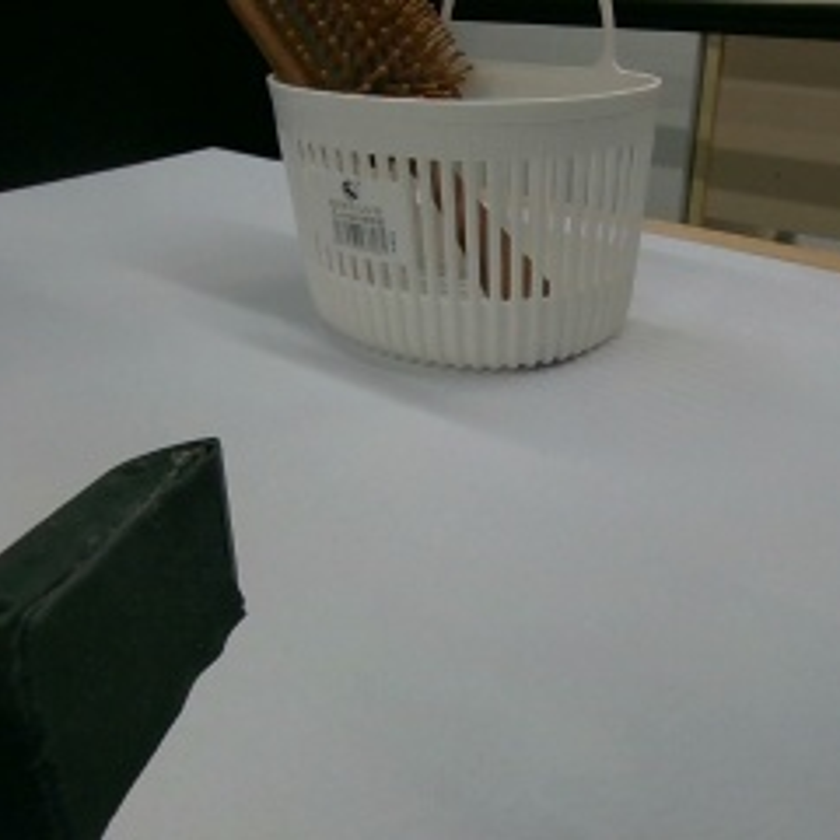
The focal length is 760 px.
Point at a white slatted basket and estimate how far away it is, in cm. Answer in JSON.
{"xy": [470, 225], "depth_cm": 26.7}
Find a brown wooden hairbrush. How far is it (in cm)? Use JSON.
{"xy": [355, 43], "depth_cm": 30.4}
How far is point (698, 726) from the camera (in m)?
0.162
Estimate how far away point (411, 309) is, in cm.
28.6
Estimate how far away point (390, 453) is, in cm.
25.3
